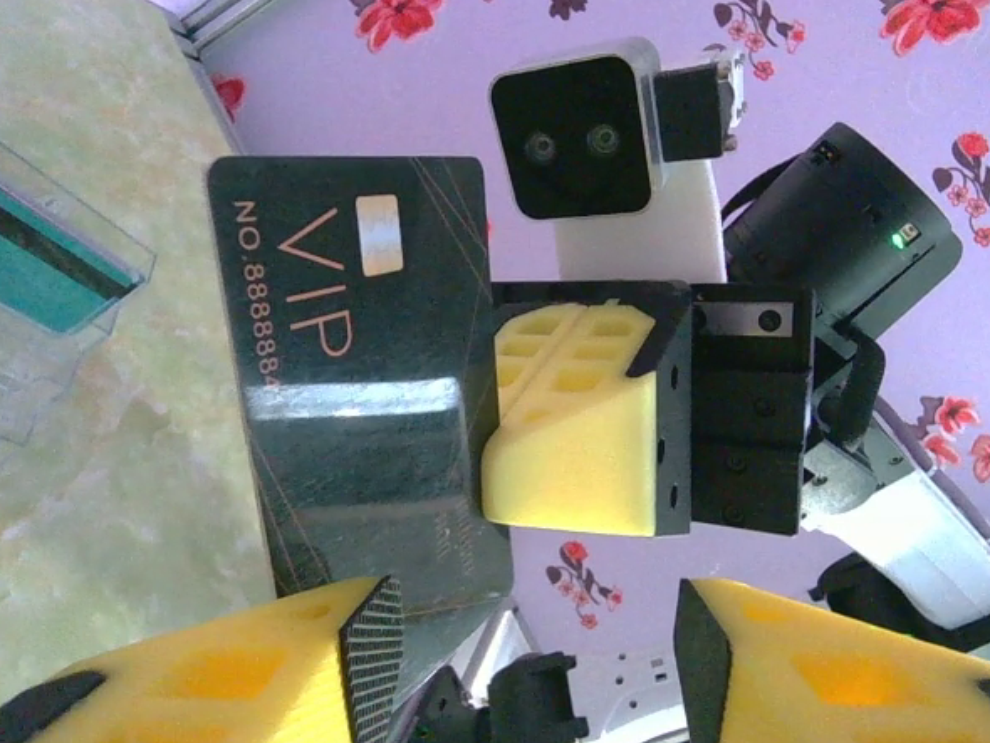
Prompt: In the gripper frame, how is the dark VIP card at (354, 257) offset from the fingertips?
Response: left: 2.6 centimetres; up: 4.1 centimetres; forward: 1.8 centimetres

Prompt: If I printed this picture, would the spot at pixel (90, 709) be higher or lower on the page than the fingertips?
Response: lower

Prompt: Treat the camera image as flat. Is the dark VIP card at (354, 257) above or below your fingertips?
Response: above

